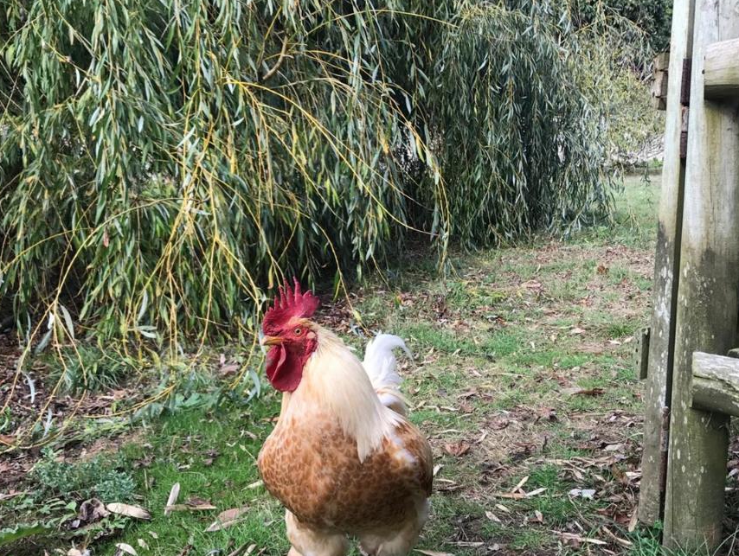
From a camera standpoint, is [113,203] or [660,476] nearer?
[660,476]

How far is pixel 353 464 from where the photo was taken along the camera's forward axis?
233cm

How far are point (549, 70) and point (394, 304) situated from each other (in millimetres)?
3399

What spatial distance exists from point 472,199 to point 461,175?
1.12 ft

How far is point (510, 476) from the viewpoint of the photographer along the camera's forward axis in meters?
3.47

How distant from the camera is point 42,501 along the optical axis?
339 centimetres

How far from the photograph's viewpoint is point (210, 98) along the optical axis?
441 centimetres

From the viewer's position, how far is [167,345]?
16.2 feet

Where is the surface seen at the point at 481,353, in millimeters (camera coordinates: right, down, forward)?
(793, 532, 5123)

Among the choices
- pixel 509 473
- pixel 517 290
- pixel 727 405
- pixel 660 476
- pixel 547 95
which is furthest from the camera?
pixel 547 95

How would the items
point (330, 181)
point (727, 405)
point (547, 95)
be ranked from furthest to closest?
1. point (547, 95)
2. point (330, 181)
3. point (727, 405)

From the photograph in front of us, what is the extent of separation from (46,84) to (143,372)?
1.80 metres

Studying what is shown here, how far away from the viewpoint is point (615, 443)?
3.62m

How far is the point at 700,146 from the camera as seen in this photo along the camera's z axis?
7.81ft

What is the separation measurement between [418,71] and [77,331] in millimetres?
3477

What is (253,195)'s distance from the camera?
4.65m

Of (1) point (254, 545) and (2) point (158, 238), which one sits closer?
(1) point (254, 545)

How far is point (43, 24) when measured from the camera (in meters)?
4.35

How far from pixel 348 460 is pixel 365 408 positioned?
18 centimetres

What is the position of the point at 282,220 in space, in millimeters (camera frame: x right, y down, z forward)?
(-609, -399, 5206)

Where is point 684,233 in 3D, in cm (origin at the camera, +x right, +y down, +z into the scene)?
(107, -15, 245)

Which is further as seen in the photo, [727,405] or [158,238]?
[158,238]

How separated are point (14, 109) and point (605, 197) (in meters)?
6.92
